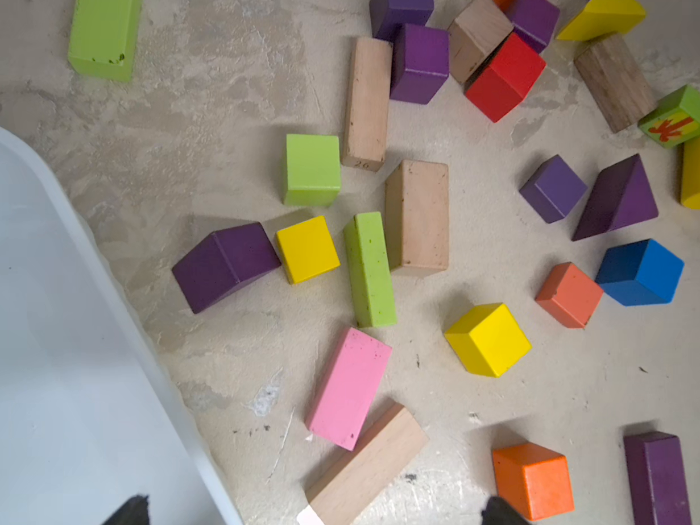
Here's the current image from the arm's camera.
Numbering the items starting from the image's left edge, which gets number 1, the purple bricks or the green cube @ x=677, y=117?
the purple bricks
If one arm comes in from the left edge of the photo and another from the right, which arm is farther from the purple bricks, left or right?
right
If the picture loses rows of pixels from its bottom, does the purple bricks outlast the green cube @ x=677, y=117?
no
